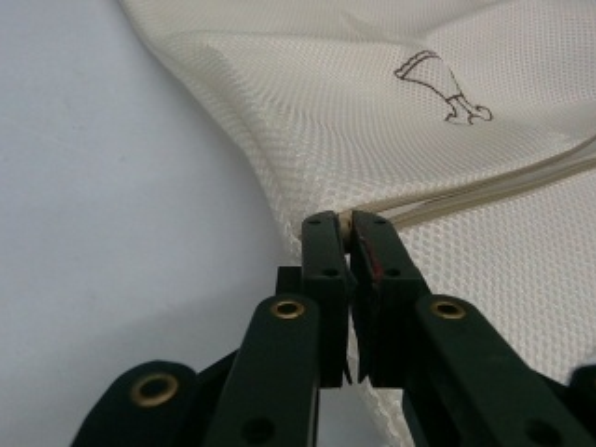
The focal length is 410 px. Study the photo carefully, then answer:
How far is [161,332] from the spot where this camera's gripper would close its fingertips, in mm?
88

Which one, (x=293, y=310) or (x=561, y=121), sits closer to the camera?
(x=293, y=310)

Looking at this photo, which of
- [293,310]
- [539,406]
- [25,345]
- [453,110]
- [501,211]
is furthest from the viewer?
[453,110]

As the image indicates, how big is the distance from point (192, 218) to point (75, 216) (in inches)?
2.04

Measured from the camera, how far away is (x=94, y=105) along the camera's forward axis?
23.0 cm

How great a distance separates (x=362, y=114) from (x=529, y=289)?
5.43 inches

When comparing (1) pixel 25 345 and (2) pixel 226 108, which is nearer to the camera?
(1) pixel 25 345

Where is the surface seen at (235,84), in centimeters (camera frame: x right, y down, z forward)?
(-3.2, -7.2, 21.1)

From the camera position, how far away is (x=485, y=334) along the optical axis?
0.066 metres

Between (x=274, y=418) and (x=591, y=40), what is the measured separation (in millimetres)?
416

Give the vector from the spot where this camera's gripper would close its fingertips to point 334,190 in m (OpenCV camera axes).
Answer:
(0.004, -0.021, 0.051)

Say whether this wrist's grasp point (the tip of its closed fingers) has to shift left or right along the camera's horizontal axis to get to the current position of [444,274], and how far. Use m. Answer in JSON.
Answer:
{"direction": "right", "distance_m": 0.051}

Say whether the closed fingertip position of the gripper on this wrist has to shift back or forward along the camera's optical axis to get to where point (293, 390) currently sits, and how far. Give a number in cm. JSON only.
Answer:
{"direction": "back", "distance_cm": 5.8}

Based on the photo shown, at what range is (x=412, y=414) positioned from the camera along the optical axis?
0.073 metres

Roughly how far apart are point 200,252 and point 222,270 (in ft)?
0.046

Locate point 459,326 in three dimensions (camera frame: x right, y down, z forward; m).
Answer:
(0.027, 0.018, 0.068)

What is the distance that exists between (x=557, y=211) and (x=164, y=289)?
20.8 centimetres

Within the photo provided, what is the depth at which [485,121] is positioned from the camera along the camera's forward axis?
11.48 inches

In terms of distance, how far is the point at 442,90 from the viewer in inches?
11.89

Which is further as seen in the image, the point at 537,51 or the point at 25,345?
the point at 537,51

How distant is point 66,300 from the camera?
6.35 inches

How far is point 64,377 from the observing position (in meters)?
0.144

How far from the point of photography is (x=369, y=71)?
28.9cm

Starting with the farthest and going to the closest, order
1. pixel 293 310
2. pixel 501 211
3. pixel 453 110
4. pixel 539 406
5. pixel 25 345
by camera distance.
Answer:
pixel 453 110 → pixel 501 211 → pixel 25 345 → pixel 293 310 → pixel 539 406

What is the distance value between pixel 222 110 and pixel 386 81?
13.8 centimetres

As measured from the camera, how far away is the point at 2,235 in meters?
0.172

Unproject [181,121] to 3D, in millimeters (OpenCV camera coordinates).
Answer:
(-68, -59, 236)
